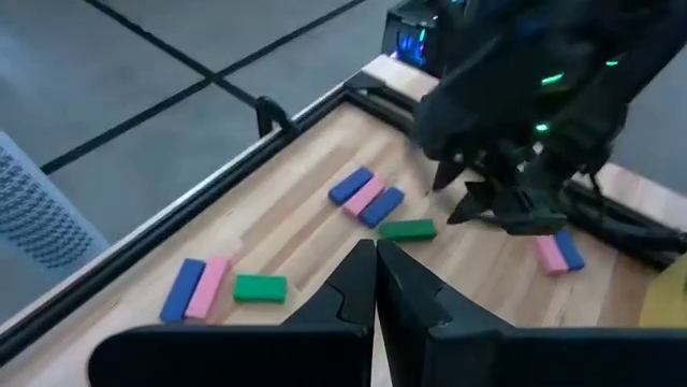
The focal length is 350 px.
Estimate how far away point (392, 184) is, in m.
0.54
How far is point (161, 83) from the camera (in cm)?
203.3
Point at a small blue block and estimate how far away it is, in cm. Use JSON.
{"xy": [341, 192], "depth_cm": 50.8}
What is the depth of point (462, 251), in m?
0.48
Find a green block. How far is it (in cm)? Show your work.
Position in the image: (256, 288)
Edge pixels: (234, 287), (286, 289)
Size in the image = √((286 − 234)² + (289 − 287)²) = 52 px
Actual size ≈ 6.0 cm
Depth = focal length × actual size ÷ size in the image = 350 × 6.0 ÷ 52 = 40.4 cm
